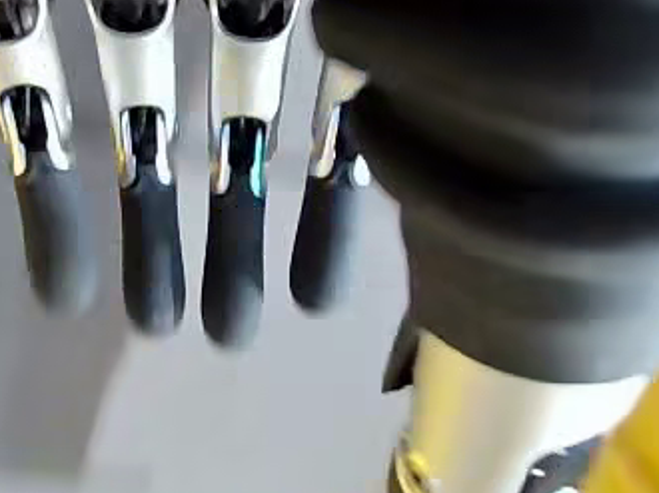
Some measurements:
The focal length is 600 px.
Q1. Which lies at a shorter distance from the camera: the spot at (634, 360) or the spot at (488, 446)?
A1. spot at (634, 360)

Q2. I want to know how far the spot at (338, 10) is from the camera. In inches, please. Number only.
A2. 2.8

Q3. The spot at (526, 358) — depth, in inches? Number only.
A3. 3.4

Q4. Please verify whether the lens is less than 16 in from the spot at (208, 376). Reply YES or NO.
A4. NO

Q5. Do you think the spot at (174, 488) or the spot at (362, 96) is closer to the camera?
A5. spot at (362, 96)

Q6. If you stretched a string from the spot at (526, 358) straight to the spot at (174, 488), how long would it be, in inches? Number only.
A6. 45.4

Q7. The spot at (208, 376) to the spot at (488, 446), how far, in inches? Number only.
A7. 35.0

